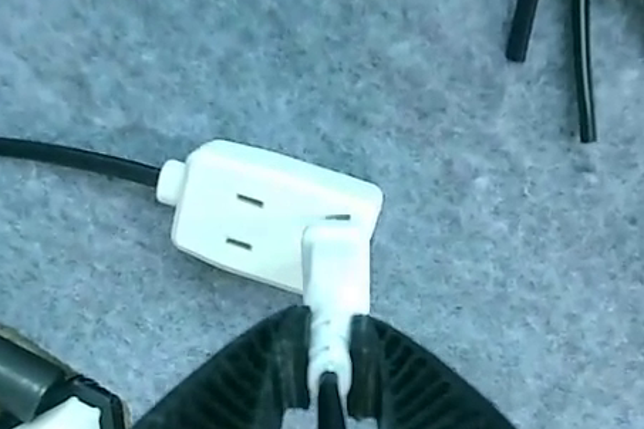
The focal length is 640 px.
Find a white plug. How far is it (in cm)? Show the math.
Location: (248, 201)
Edges: (244, 275), (281, 155)
Size in the image = √((281 − 244)² + (275 − 155)²) = 126 px
Physical size ≈ 3.2 cm
Depth = focal length × physical size / size in the image = 640 × 3.2 / 126 = 16.3 cm
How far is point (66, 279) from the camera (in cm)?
18.5
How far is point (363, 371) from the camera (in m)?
0.116
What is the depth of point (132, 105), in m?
0.169
